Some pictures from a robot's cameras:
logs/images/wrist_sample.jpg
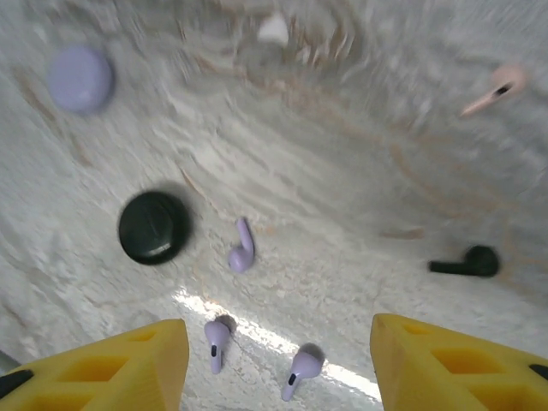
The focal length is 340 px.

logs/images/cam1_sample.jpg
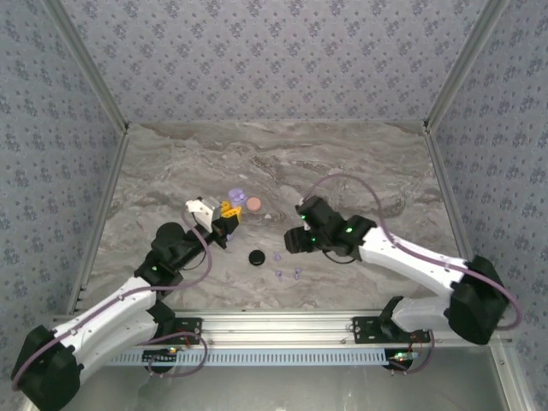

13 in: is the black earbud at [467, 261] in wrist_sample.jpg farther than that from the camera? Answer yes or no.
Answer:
no
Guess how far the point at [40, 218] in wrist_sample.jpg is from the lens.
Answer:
about 10.2 in
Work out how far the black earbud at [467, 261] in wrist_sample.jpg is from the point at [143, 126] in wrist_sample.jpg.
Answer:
about 8.7 in
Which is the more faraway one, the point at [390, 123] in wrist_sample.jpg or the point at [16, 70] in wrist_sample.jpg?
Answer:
the point at [16, 70] in wrist_sample.jpg
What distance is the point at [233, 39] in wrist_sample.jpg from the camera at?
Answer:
about 8.6 in
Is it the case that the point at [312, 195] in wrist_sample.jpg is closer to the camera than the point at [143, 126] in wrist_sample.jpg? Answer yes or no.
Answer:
yes
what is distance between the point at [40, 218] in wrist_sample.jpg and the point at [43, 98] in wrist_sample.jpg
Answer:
about 3.8 in
